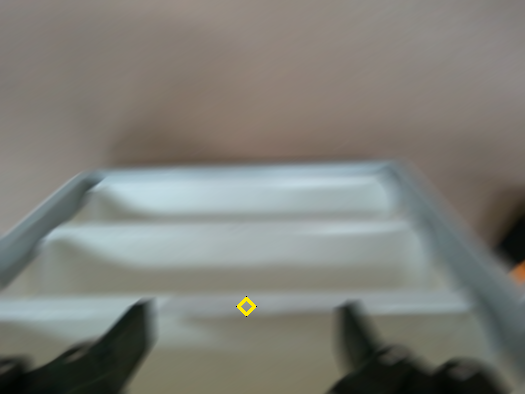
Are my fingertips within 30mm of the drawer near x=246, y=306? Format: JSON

{"value": true}

